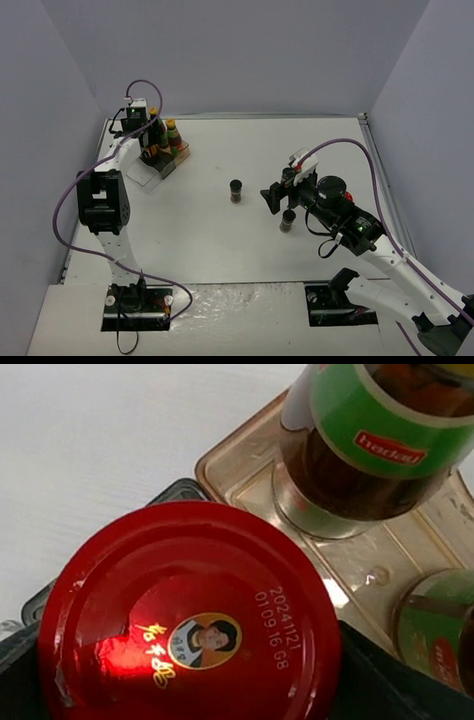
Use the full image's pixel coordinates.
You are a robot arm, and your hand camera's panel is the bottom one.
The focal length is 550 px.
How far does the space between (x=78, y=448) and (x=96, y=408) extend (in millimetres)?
21

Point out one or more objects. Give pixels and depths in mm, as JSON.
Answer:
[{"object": "red-lidded jar", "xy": [180, 630], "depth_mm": 115}]

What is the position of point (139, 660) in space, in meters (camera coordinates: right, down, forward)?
(-0.020, 0.025, 0.114)

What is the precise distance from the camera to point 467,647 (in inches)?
6.41

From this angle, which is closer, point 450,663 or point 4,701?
point 4,701

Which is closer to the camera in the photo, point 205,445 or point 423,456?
point 423,456

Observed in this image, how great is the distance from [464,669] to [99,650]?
0.358 feet

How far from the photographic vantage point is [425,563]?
0.830 feet

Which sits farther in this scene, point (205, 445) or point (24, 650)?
point (205, 445)

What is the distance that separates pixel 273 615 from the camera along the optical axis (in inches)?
4.58

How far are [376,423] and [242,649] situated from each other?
5.2 cm

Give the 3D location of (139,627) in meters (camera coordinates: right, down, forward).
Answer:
(-0.021, 0.018, 0.115)

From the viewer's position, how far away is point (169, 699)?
0.11 m

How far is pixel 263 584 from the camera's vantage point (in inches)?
4.61

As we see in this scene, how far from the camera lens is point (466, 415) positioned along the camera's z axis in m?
0.10

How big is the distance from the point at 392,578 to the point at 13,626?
17.9 cm

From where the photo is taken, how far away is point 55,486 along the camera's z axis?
0.26 metres

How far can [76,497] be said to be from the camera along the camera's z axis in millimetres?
261
